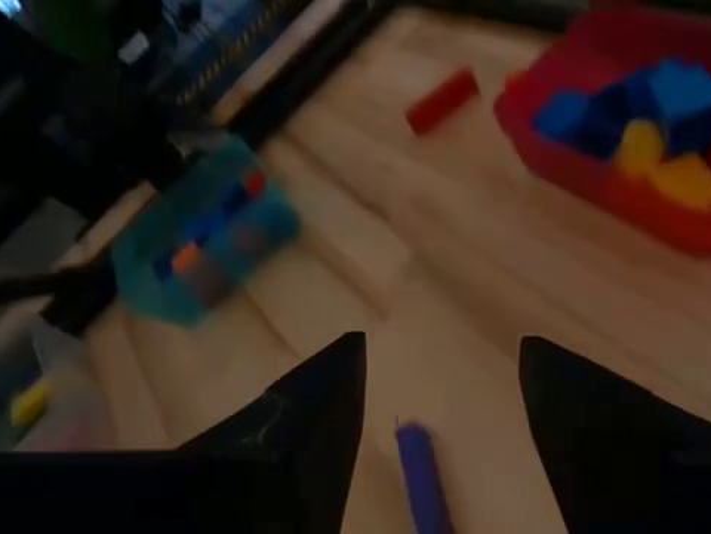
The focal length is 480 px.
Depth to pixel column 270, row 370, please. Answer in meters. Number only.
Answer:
0.426
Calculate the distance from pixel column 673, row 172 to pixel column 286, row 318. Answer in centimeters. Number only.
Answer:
32.7
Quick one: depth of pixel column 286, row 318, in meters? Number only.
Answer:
0.449
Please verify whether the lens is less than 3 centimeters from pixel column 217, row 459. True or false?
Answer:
False.
